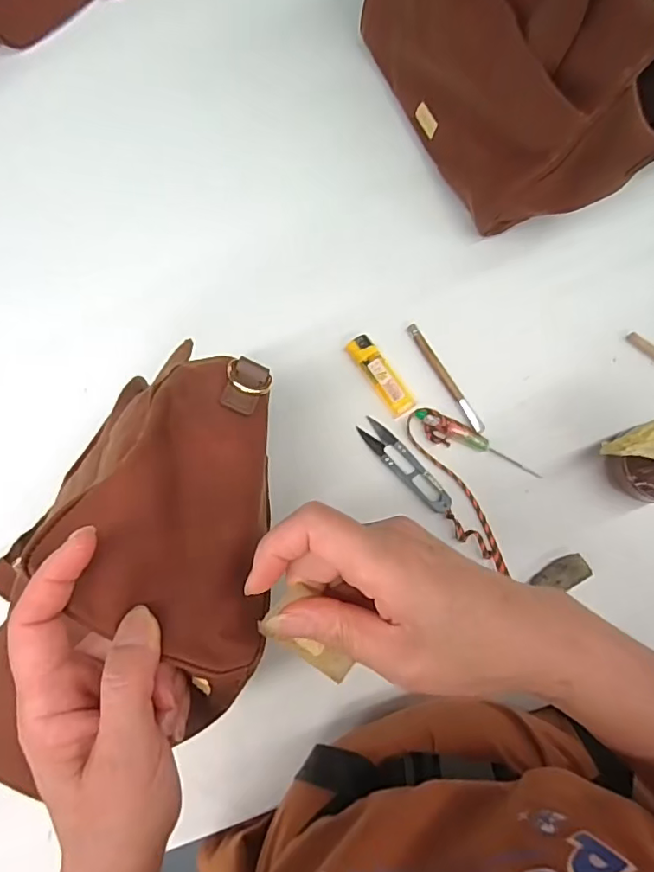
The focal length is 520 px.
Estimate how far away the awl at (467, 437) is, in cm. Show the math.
Edges: (413, 417), (541, 476)
Actual span across the line of sight ~ 11.9 cm
Span in the image = sqrt((541 - 413)**2 + (476 - 417)**2) = 141 px
Distance = focal length * actual span / span in the image = 520 * 11.9 / 141 = 43.9 cm
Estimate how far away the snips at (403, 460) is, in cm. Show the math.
Edges: (359, 427), (446, 514)
Actual span across the line of sight ~ 10.6 cm
Span in the image = sqrt((446 - 359)**2 + (514 - 427)**2) = 123 px
Distance = focal length * actual span / span in the image = 520 * 10.6 / 123 = 44.8 cm
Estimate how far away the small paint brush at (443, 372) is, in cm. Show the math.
Edges: (408, 325), (482, 433)
Actual span across the line of sight ~ 11.4 cm
Span in the image = sqrt((482 - 408)**2 + (433 - 325)**2) = 131 px
Distance = focal length * actual span / span in the image = 520 * 11.4 / 131 = 45.3 cm
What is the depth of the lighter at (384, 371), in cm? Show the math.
Edges: (353, 338), (408, 412)
Actual span across the line of sight ~ 8.1 cm
Span in the image = sqrt((408 - 353)**2 + (412 - 338)**2) = 92 px
Distance = focal length * actual span / span in the image = 520 * 8.1 / 92 = 45.8 cm
